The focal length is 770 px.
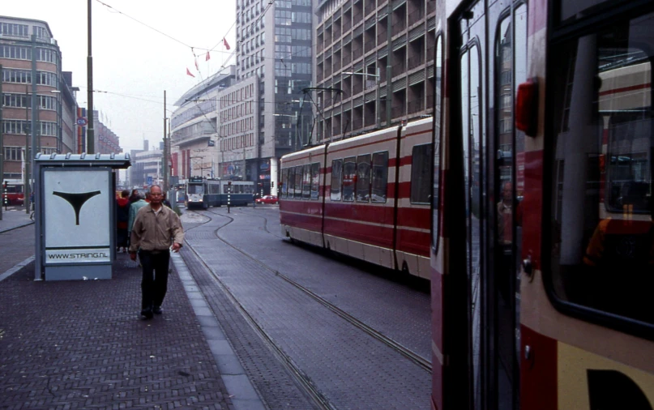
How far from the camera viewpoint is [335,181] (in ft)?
58.6

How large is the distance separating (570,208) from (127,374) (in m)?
5.19

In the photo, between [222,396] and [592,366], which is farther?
[222,396]

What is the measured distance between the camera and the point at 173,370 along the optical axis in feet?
22.5

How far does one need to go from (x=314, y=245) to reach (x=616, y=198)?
20158mm

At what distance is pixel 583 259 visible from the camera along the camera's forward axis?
2303mm

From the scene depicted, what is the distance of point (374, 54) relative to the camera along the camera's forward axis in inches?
2088

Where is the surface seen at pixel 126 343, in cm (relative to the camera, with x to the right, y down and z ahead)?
(-211, 146, 807)

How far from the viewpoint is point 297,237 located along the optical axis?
22156 millimetres

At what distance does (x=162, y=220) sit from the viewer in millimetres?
9648

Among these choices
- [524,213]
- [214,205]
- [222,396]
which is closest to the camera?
[524,213]

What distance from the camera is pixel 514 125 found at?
2973 mm

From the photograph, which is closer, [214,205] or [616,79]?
[616,79]

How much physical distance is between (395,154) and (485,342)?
10.4 meters

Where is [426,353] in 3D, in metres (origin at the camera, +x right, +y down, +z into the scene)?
(1.03, 1.53, 7.90)

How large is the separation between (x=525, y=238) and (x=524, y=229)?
0.03m

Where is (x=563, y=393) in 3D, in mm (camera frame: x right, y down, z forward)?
(732, 583, 2367)

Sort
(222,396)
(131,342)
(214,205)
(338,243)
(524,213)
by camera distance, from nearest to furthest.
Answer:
(524,213)
(222,396)
(131,342)
(338,243)
(214,205)

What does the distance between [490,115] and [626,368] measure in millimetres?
1585

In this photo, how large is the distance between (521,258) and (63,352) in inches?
236

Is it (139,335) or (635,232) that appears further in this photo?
(139,335)

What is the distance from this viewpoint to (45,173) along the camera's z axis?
1341cm

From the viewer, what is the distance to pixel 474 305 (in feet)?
12.3
